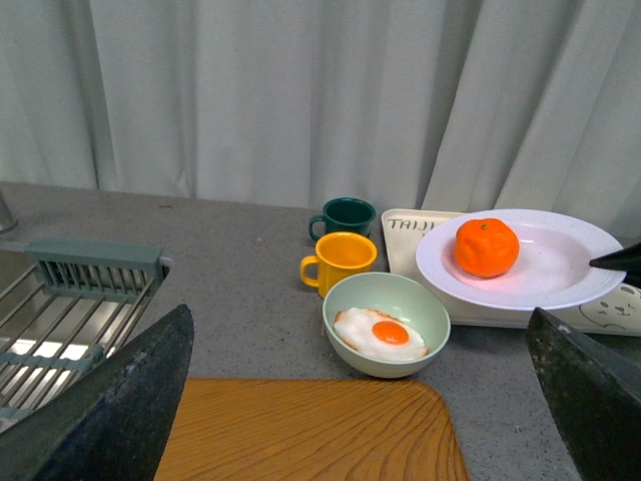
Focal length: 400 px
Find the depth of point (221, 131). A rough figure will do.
0.66 m
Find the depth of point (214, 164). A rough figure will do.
0.70 m
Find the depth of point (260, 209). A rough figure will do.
0.72 m
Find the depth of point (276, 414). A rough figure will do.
0.37 m
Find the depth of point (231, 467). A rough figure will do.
0.33 m
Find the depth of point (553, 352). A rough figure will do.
0.09 m
